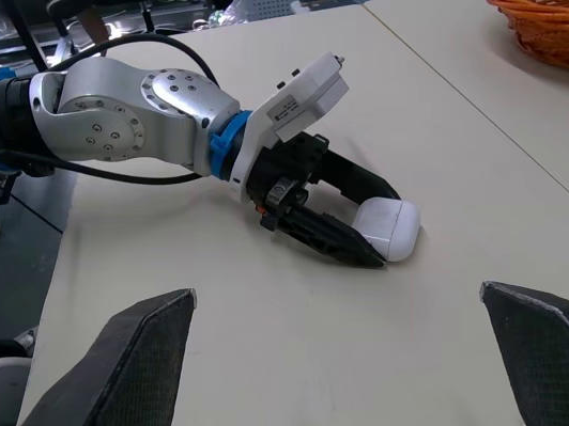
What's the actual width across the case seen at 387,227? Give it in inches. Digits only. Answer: 2.0
